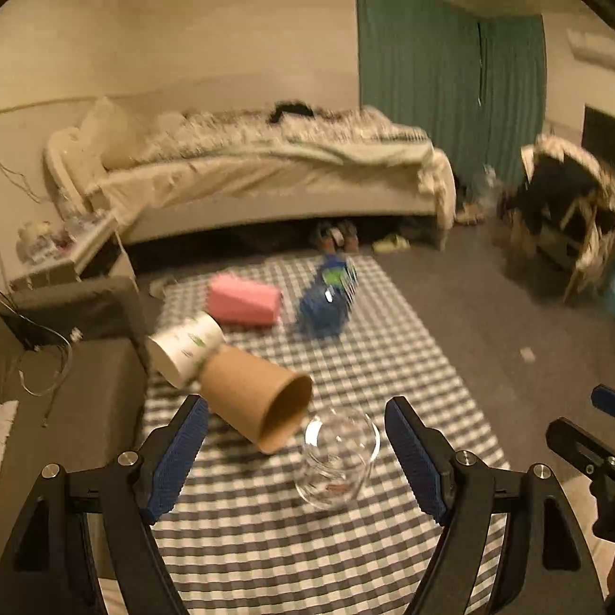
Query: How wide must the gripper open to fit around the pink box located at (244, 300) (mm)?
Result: Approximately 68 mm.
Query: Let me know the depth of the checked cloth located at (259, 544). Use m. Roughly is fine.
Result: Depth: 0.21 m.
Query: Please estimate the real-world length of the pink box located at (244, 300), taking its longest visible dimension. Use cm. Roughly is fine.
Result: around 11 cm
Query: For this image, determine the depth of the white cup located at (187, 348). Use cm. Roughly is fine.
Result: 32 cm from the camera.
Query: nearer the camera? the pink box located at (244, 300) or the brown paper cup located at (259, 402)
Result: The brown paper cup, by the look of it.
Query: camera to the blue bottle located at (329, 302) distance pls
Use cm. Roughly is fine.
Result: Somewhere near 38 cm.
